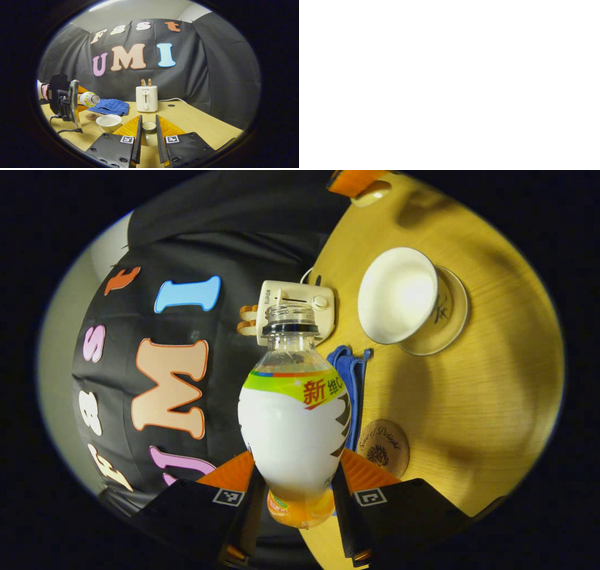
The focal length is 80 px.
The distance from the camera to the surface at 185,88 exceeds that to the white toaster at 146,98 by 30 cm.
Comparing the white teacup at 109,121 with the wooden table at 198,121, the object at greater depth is the wooden table.
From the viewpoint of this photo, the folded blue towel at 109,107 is 41 cm away.
